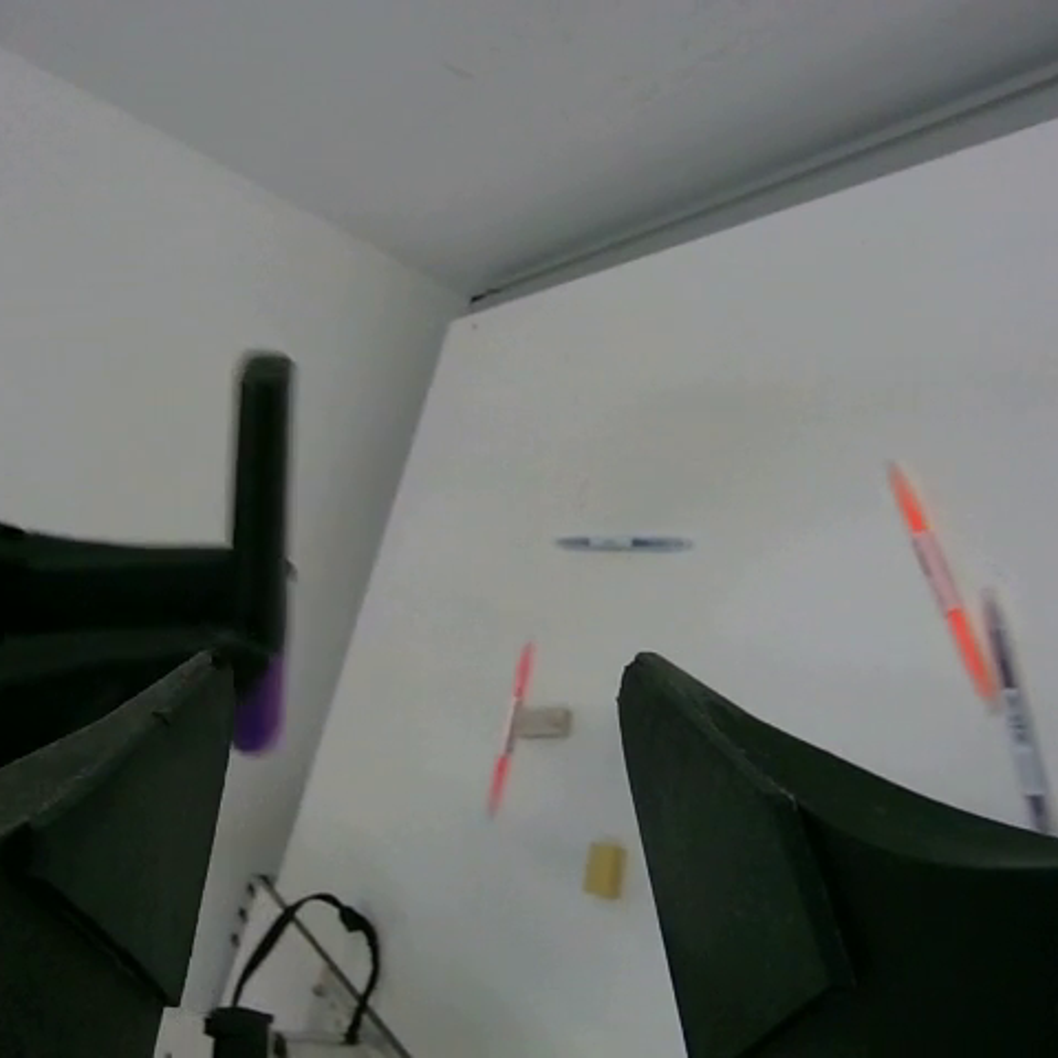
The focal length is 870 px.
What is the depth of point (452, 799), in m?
0.75
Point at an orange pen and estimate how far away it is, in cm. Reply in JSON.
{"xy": [924, 541], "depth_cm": 46.2}
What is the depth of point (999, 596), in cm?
42.2
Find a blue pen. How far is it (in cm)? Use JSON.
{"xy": [567, 541], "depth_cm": 72.9}
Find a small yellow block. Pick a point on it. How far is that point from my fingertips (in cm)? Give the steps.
Where the fingertips would meet: pixel (427, 666), depth ≈ 14.9 cm
Small yellow block: pixel (607, 854), depth ≈ 57.7 cm
Ahead = object depth − fingertip depth = 57.7 − 14.9 = 42.8 cm
Right of the fingertips ≈ 11.2 cm
Down from the fingertips ≈ 18.8 cm
Distance = √(ahead² + right² + down²) = √(42.8² + 11.2² + 18.8²) = 48.1 cm
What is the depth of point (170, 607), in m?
0.24
